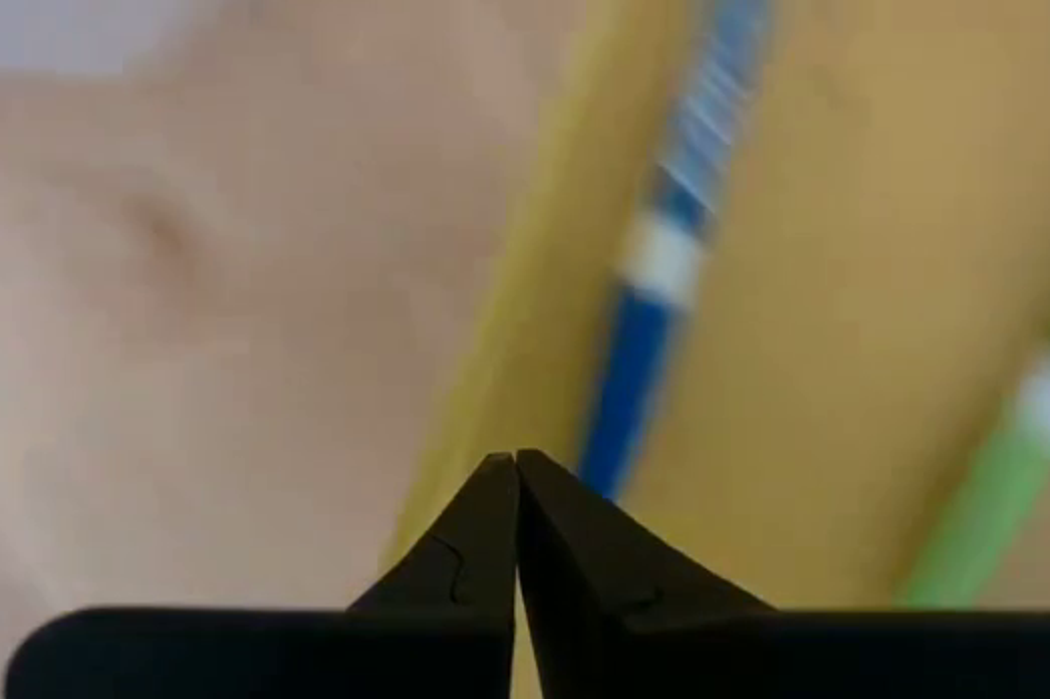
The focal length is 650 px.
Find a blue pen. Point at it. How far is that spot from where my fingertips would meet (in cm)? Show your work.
Where the fingertips would meet: pixel (508, 476), depth ≈ 10.9 cm
Blue pen: pixel (653, 282), depth ≈ 12.5 cm
Ahead = object depth − fingertip depth = 12.5 − 10.9 = 1.6 cm
Right of the fingertips ≈ 2.9 cm
Down from the fingertips ≈ -3.4 cm
Distance = √(ahead² + right² + down²) = √(1.6² + 2.9² + (-3.4)²) = 4.7 cm
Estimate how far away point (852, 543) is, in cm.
13.2
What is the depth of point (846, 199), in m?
0.119
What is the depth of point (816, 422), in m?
0.128
